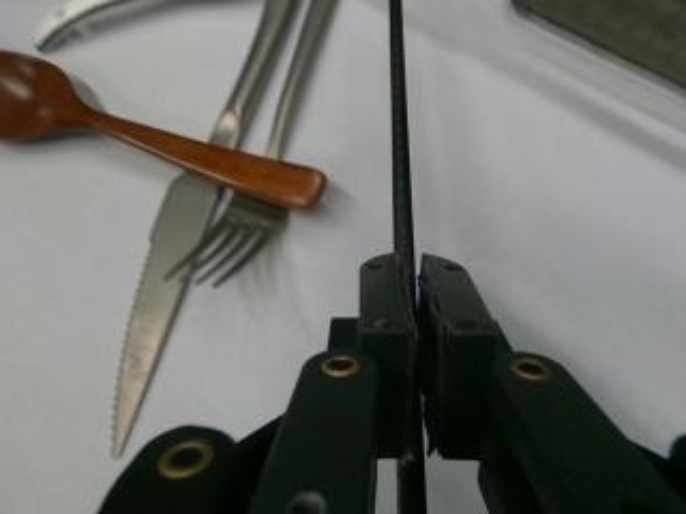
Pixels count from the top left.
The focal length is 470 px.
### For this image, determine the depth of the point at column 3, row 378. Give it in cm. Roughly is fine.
15 centimeters.

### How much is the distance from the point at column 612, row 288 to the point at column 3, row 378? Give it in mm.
195 millimeters.

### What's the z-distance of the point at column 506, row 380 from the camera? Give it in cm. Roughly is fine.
7 centimeters.

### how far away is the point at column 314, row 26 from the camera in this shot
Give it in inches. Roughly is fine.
8 inches.

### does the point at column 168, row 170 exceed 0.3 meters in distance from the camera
No.

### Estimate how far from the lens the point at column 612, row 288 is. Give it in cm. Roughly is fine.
14 centimeters.

